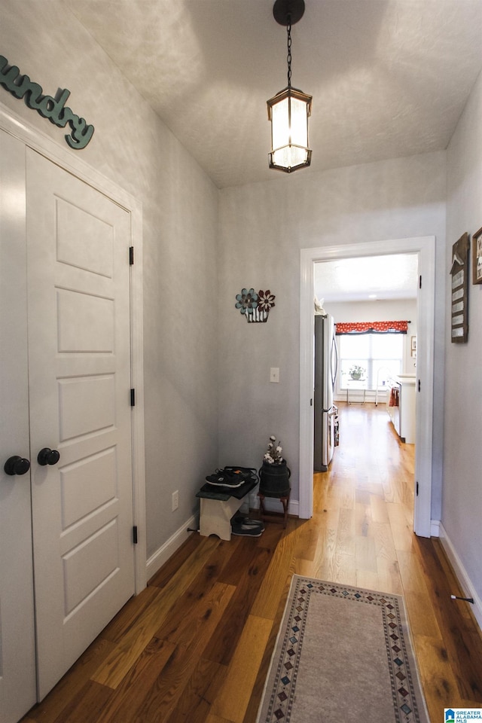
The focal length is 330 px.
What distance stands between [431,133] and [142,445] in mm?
2640

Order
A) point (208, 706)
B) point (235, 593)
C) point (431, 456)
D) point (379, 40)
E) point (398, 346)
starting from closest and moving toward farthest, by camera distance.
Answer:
point (208, 706) → point (379, 40) → point (235, 593) → point (431, 456) → point (398, 346)

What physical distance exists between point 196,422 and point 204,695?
149 cm

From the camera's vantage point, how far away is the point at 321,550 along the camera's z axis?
225cm

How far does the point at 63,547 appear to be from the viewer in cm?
136

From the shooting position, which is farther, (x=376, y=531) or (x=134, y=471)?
(x=376, y=531)

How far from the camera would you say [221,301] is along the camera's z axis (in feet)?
9.47

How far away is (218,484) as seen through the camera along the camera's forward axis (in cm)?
239

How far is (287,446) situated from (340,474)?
1.31 meters

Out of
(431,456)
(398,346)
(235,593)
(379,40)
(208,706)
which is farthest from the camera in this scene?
(398,346)

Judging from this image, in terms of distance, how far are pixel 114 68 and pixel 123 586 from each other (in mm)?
2592

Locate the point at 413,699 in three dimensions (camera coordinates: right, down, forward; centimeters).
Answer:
(65, 128, 126)

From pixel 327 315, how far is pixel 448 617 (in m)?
2.85

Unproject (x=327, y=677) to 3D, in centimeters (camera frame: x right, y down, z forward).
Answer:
(35, 128, 135)

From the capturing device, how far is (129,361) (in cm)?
178

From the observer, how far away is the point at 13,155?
113cm

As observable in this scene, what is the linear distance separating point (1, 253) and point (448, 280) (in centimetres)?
251

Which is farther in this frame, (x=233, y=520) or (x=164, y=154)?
(x=233, y=520)

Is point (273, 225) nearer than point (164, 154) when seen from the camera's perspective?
No

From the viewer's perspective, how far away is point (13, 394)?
1.15m

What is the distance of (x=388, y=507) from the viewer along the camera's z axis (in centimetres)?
286

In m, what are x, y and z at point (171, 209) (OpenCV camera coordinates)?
(-0.45, -0.98, 2.15)

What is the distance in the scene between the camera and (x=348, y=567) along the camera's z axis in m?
2.06
